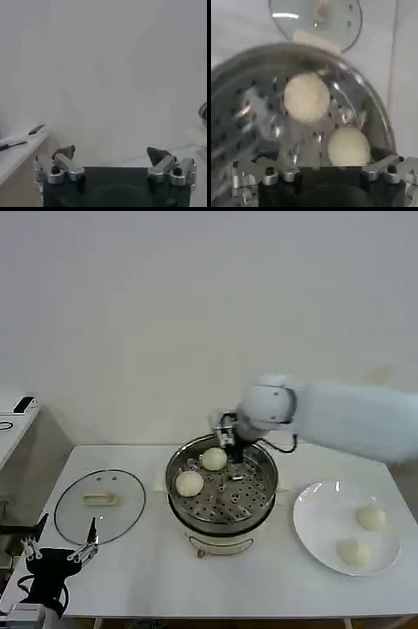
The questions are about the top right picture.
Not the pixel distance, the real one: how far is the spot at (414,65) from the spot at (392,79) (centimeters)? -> Around 8 cm
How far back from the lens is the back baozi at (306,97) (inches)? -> Around 11 in
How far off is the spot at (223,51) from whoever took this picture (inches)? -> Around 17 in
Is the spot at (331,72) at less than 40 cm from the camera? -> Yes
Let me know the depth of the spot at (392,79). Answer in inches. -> Around 23 in
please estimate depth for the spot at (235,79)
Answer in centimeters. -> Around 27 cm
